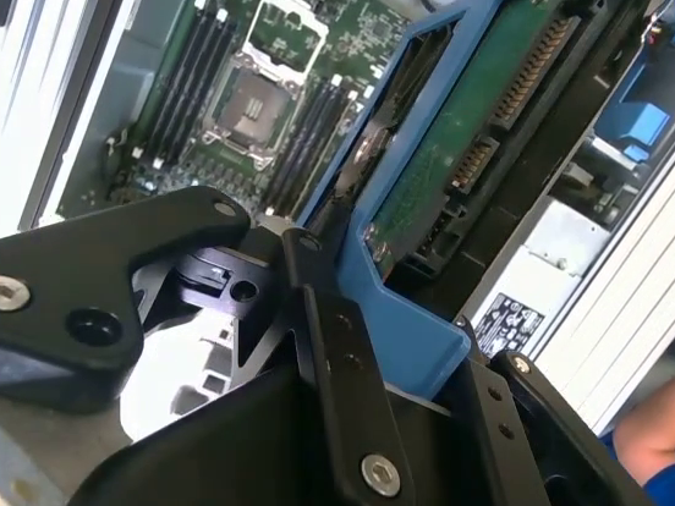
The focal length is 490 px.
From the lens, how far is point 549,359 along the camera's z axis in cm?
62.0

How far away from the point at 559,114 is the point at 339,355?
7.7 cm

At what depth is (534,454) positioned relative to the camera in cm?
10.8

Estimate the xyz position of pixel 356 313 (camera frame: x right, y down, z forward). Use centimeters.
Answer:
(0.4, 1.2, 9.8)

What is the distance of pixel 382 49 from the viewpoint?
476 millimetres

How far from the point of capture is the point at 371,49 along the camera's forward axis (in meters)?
0.47

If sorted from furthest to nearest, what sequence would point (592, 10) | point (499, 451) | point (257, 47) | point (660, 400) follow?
point (660, 400) > point (257, 47) > point (592, 10) > point (499, 451)

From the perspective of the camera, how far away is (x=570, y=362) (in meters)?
0.61

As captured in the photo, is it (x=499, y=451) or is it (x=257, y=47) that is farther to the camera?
(x=257, y=47)

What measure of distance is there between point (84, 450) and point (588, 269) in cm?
41.4

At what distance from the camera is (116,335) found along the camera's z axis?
0.07 metres

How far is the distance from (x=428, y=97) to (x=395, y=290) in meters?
0.06

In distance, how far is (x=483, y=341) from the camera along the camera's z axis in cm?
41.0

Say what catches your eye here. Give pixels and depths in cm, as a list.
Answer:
- disk (451, 179): 11.8 cm

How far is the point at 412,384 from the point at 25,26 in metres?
0.54

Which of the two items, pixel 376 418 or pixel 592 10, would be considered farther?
pixel 592 10

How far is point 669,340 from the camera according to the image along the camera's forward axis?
62.6 centimetres

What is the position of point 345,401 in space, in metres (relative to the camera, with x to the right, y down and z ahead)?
(0.001, 0.023, 0.075)
